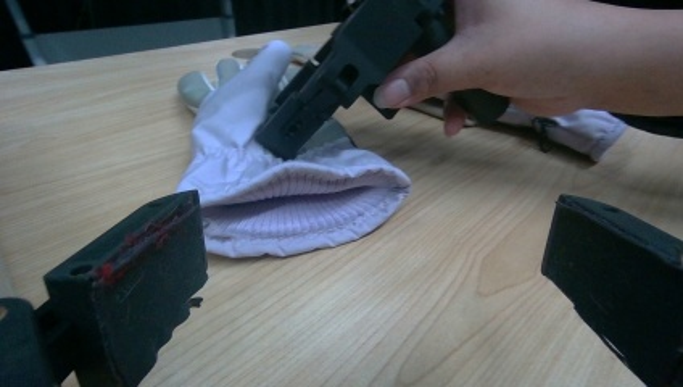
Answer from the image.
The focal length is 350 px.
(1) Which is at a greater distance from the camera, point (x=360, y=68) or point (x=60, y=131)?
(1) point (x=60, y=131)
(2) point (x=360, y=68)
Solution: 1
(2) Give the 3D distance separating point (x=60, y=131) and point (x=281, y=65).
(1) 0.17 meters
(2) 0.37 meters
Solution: 1
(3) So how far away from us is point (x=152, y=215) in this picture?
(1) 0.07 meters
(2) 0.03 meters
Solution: 1
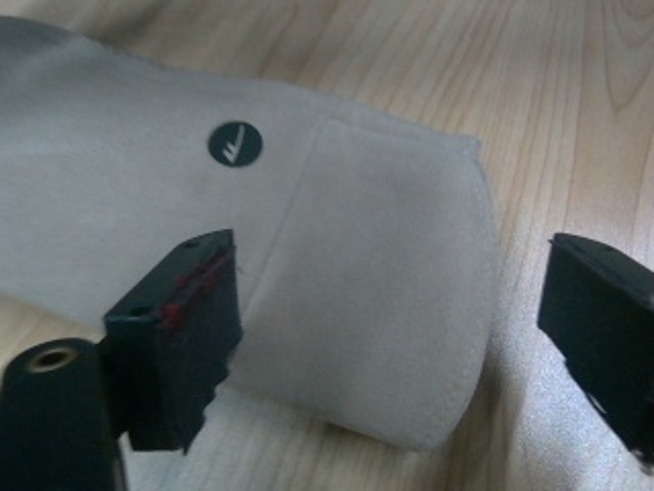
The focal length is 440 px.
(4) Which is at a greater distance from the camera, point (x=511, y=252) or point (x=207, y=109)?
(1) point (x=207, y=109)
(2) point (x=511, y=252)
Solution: 1
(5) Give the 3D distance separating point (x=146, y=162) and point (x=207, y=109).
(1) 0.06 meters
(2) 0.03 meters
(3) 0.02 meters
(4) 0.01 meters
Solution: 2
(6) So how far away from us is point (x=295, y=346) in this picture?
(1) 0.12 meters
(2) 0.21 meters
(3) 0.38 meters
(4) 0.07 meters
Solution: 1
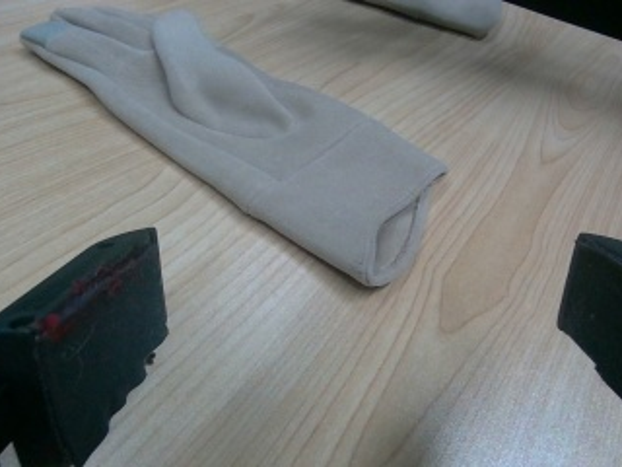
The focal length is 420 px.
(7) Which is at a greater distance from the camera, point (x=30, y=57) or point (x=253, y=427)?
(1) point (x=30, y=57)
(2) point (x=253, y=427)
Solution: 1
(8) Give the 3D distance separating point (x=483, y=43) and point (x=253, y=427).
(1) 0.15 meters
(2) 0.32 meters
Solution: 2
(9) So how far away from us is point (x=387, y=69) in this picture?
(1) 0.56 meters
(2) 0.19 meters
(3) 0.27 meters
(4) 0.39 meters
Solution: 3
